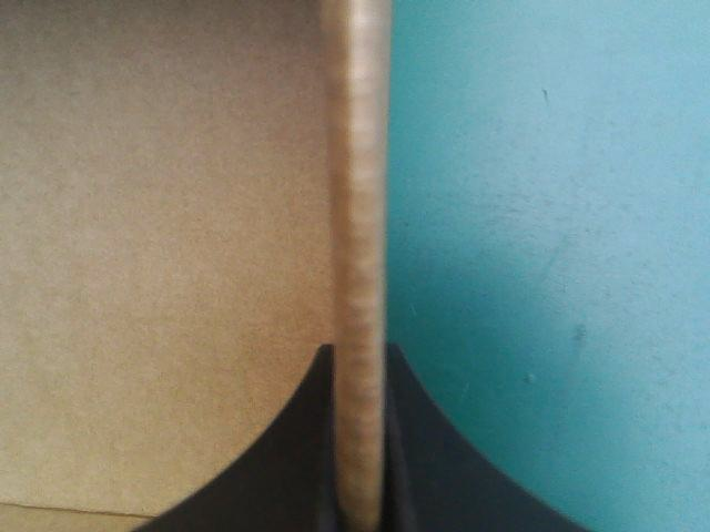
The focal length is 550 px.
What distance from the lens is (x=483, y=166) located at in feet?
1.119

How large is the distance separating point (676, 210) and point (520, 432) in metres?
0.149

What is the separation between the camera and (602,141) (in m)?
0.319

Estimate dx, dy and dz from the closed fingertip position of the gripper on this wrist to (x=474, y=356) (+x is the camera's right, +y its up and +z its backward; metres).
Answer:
(0.070, -0.037, -0.202)

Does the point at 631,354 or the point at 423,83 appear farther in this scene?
the point at 423,83

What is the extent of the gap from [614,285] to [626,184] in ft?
0.188

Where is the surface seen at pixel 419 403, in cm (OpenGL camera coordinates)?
(1.1, -2.8, -9.2)

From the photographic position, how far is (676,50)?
1.025 ft

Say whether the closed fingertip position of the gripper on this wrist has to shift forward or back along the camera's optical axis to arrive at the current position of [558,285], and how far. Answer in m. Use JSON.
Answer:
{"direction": "forward", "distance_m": 0.192}

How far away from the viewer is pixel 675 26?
0.315 m

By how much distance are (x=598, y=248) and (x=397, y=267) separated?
0.117 meters

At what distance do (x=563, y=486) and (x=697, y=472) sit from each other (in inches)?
2.56

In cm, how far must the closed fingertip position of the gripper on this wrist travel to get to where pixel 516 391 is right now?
21.8

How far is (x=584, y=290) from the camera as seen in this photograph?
309 mm

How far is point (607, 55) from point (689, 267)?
130 millimetres

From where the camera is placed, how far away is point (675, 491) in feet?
0.913

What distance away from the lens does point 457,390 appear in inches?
12.77

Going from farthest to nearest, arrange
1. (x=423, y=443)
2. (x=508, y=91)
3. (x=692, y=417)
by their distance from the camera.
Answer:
1. (x=508, y=91)
2. (x=692, y=417)
3. (x=423, y=443)

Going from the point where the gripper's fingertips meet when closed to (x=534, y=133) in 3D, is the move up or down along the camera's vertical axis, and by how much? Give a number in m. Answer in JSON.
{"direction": "up", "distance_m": 0.097}

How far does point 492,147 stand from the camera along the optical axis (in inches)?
13.42

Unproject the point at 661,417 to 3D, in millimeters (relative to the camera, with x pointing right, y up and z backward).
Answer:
(159, -92, -286)

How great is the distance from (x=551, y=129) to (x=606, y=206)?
2.21 inches

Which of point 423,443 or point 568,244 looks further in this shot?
point 568,244

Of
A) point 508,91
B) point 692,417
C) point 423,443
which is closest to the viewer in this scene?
point 423,443

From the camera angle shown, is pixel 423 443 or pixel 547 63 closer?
pixel 423 443

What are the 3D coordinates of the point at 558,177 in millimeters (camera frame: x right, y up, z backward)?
(121, 37, -324)

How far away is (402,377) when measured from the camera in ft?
0.337
